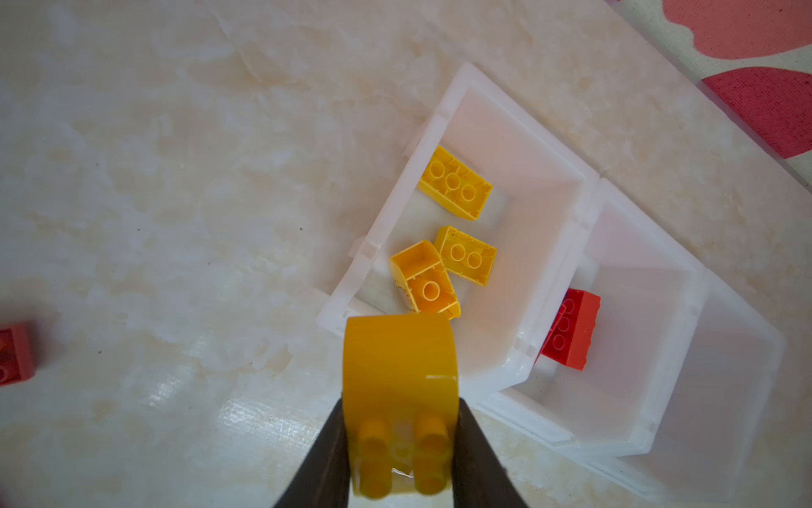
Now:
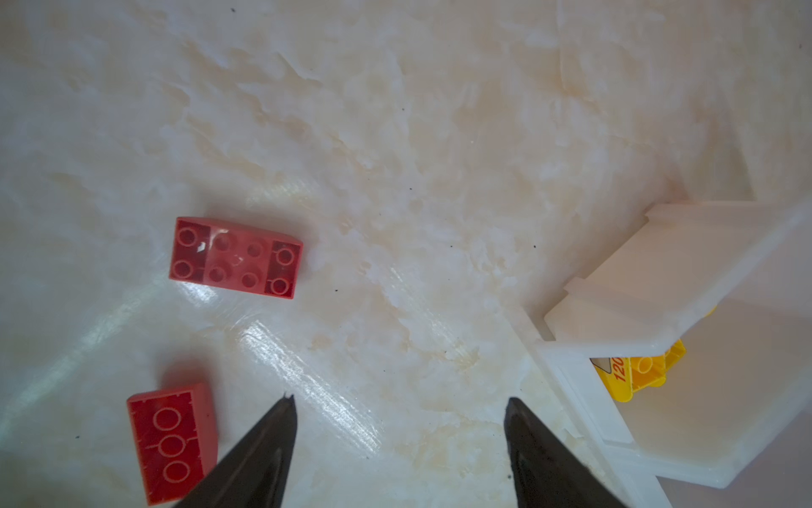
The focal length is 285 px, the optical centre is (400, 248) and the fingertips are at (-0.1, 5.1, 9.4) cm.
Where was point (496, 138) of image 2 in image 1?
[209, 151]
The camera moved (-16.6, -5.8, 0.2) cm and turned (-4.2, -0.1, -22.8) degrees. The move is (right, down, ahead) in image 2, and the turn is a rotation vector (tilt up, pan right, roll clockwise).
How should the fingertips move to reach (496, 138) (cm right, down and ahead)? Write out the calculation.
Same point in image 1: (209, 151)
Lens distortion: small
Without the rotation = (209, 151) rotated by (4.2, 0.1, 22.8) degrees = (261, 58)
Shift in x = 261 - 496 = -235 px
Pixels from centre = 261 - 400 = -139 px
Depth = (focal length · move right - pixels from centre · move ahead) / shift = (285 · (-16.6) - (-139) · 0.2) / (-235) = (-4731 - (-27.8)) / (-235) = -4703.2 / (-235) = 20.0 cm
Right of the camera ≈ 6.7 cm
Down from the camera ≈ -7.2 cm
Offset = (right, down, depth) - fingertips = (6.7, -7.2, 20.0) - (-0.1, 5.1, 9.4) = (6.8, -12.3, 10.6) cm
Between the fingers? no
